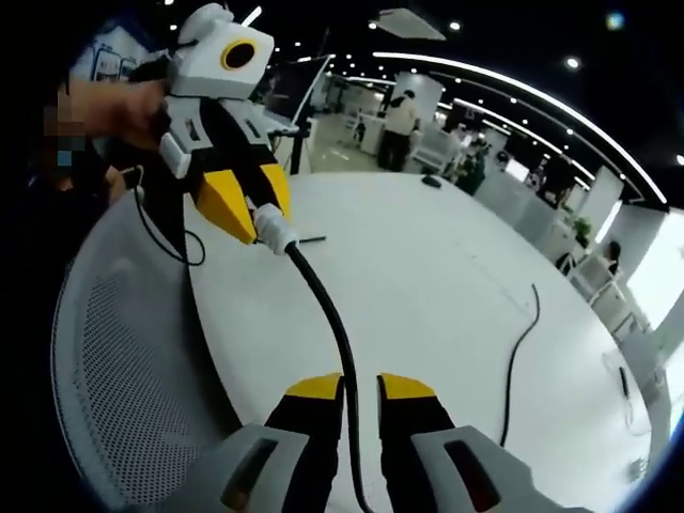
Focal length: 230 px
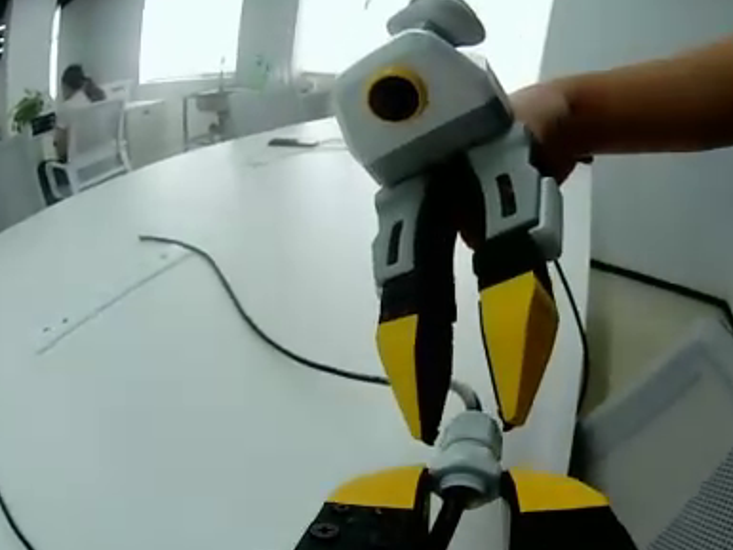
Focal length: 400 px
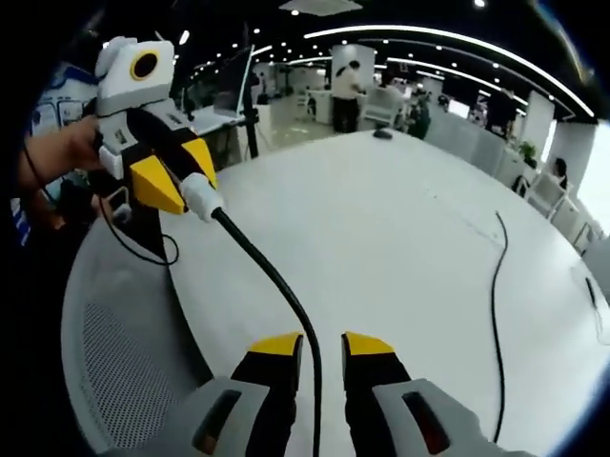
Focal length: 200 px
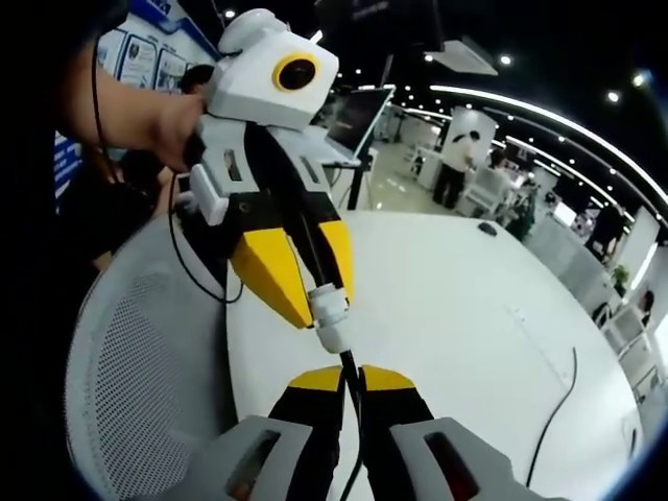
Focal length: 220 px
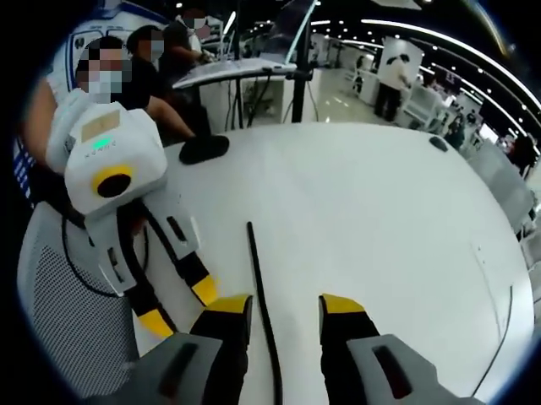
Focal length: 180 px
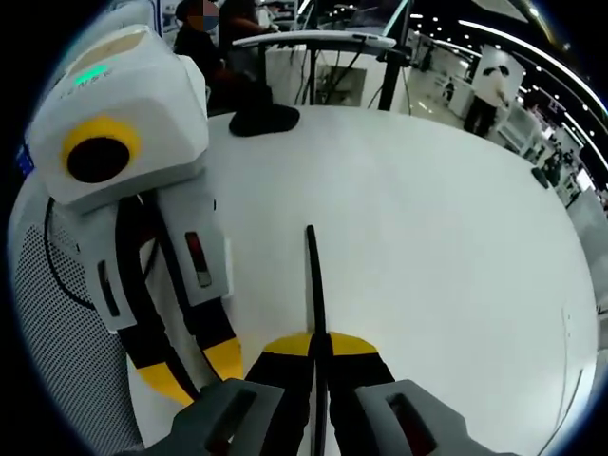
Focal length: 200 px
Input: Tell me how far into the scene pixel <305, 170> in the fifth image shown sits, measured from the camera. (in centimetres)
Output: 29.8 cm
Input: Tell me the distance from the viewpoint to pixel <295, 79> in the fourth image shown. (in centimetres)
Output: 9.4 cm
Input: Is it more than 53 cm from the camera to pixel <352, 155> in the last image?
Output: no
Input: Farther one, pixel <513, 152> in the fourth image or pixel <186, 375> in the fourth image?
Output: pixel <513, 152> in the fourth image
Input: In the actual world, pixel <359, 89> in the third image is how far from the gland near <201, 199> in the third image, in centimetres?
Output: 364.4 cm
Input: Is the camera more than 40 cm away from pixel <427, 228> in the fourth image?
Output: yes
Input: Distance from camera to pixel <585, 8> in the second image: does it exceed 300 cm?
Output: no
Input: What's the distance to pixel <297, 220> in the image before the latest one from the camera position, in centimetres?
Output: 23.2 cm
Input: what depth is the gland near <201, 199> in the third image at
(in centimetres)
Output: 10.3 cm
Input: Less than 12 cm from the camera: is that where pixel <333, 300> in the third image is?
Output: no
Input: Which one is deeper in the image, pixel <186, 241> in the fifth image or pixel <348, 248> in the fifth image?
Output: pixel <348, 248> in the fifth image
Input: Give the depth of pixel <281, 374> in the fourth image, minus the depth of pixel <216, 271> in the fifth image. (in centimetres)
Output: 5.8 cm
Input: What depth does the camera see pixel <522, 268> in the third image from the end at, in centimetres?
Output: 62.6 cm
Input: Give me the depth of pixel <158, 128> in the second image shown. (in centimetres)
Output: 324.1 cm
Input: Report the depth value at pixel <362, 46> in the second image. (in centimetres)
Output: 264.7 cm
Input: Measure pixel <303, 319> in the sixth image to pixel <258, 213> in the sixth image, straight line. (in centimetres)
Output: 9.8 cm
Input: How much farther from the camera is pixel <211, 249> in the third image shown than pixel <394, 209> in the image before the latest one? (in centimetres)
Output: 7.7 cm
